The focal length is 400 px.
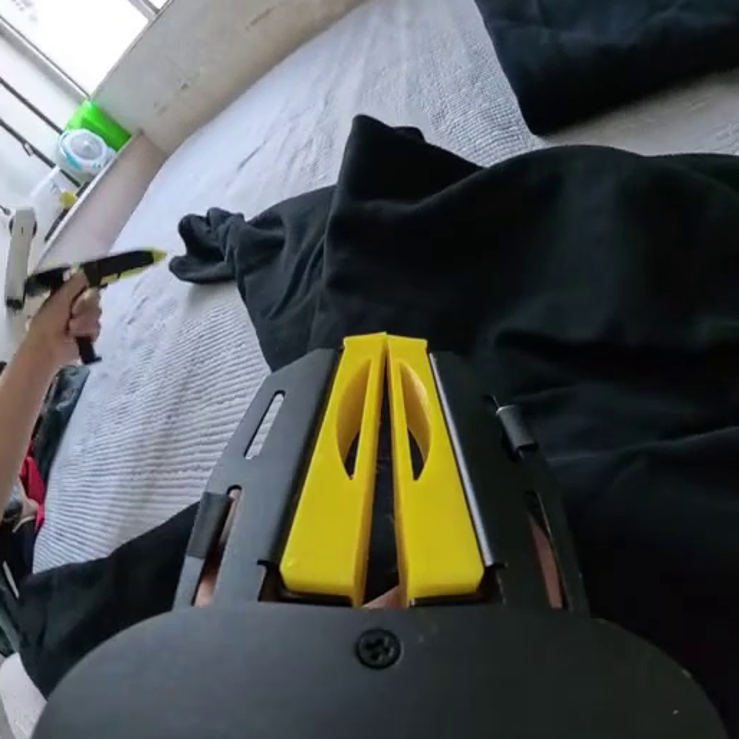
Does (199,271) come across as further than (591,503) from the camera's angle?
Yes

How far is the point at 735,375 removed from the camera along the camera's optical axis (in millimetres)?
135

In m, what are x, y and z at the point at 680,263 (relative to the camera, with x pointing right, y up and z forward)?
(0.159, 0.051, 0.164)

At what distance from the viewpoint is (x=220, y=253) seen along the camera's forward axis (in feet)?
2.039

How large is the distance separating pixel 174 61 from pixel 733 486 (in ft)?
9.007

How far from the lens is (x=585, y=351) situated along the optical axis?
198mm

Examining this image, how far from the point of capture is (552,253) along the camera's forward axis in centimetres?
22.3

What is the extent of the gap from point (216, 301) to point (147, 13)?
248.8 centimetres

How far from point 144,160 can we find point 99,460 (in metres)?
2.314

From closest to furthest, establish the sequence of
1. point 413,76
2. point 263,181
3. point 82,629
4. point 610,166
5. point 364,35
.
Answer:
point 610,166 → point 82,629 → point 413,76 → point 263,181 → point 364,35

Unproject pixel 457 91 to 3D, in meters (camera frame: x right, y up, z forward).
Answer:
(0.120, 0.383, 0.466)

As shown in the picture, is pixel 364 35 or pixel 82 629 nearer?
pixel 82 629

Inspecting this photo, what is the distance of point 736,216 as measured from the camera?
145 millimetres

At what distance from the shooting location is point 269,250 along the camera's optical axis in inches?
19.14

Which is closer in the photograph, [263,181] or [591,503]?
[591,503]

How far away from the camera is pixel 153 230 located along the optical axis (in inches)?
49.10

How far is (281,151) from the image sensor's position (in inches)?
31.21

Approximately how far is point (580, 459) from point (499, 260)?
0.477 feet

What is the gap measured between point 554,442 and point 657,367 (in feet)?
0.212

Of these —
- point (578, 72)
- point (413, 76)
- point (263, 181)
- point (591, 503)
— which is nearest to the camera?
point (591, 503)

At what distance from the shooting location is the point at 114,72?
5.801 ft

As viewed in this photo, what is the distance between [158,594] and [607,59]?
0.644 meters

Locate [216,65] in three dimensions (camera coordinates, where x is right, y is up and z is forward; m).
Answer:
(-0.891, 1.677, 1.774)
